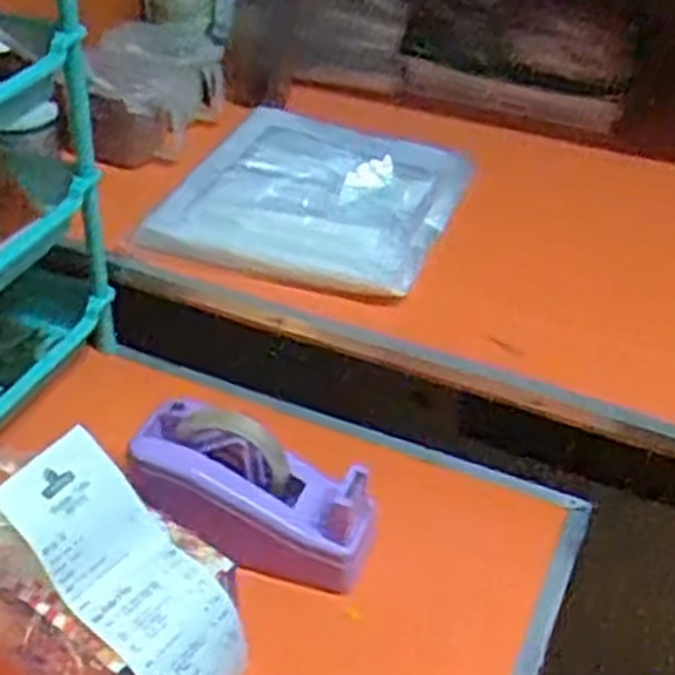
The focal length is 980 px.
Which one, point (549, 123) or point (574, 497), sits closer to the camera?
point (574, 497)

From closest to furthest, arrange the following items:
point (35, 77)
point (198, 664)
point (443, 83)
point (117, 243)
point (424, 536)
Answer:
point (198, 664) < point (35, 77) < point (424, 536) < point (117, 243) < point (443, 83)

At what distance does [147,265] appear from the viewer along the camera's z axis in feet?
3.085

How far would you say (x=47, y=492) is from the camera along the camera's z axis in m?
0.608

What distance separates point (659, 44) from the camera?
1226 millimetres

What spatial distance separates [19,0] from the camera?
2.528ft

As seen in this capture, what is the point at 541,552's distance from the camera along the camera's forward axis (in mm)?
844

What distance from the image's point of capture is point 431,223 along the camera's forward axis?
40.37 inches

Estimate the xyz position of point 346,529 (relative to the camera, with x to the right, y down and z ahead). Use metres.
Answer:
(0.006, 0.147, 0.751)

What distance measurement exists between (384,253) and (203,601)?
0.405 m

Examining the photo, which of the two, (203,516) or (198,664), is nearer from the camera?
(198,664)

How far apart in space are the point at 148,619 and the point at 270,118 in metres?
0.667

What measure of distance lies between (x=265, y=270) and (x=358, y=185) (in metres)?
0.131

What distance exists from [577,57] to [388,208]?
1.453 ft

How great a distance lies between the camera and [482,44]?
1302 millimetres

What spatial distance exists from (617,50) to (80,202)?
72.0 centimetres

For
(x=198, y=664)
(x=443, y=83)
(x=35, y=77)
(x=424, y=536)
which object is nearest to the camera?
(x=198, y=664)

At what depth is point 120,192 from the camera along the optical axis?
1.130 metres

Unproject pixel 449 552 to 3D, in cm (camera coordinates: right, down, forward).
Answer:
(9.5, 18.4, 85.1)

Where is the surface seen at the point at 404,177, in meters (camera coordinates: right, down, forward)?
(0.070, -0.169, 1.036)

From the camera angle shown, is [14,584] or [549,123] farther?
[549,123]

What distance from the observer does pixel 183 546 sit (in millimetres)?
651

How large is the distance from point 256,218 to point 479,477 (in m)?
0.330
